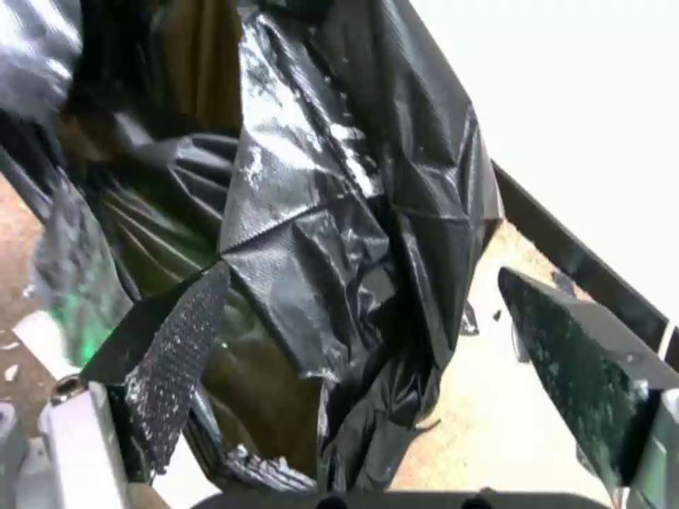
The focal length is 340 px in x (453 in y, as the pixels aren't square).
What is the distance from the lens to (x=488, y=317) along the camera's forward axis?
0.53m

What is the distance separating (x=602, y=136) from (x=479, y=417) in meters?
0.36

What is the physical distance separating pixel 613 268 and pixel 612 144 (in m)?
0.17

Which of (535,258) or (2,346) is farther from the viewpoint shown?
(535,258)

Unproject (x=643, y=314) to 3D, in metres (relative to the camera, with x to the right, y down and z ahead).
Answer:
(0.514, 0.076, 0.578)

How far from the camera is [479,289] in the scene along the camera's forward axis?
1.776ft

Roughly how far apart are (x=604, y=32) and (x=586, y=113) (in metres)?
0.09

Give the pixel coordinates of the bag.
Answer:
(333,234)

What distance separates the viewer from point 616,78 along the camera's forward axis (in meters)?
0.47

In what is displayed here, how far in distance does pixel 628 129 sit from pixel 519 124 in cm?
14.3

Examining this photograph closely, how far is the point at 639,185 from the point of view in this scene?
512 millimetres

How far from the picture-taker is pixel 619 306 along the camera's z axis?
1.931ft

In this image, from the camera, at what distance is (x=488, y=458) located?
456 mm

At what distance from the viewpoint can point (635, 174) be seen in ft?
1.67

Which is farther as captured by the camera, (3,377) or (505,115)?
(505,115)

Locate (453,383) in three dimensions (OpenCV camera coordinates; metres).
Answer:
(0.158, 0.136, 0.479)

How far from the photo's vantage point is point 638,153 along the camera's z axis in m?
0.49
